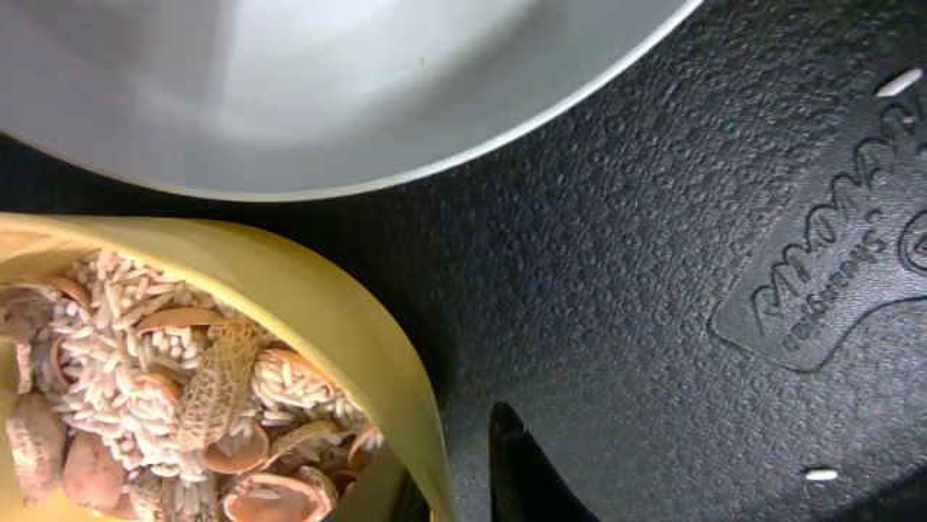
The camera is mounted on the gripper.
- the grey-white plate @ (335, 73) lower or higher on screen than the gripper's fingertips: Higher.
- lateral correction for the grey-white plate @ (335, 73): Left.
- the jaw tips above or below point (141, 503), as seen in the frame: Above.
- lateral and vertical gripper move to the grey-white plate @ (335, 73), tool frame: Left: 2.5 cm, up: 6.5 cm.
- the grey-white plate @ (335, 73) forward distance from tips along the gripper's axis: 3.0 cm.
